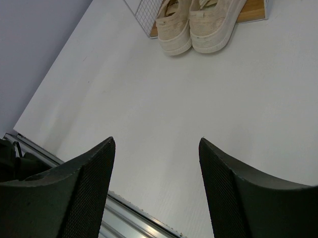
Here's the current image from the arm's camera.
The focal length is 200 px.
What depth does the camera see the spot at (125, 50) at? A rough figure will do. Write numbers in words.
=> five hundred eighty-six millimetres
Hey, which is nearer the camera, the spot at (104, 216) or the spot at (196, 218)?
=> the spot at (196, 218)
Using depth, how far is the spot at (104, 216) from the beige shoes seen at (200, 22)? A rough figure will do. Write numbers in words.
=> four hundred twenty-two millimetres
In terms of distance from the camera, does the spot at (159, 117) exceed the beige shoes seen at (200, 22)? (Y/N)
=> Y
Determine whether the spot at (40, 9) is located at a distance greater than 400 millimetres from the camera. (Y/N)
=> Y
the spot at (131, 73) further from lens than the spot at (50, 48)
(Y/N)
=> N
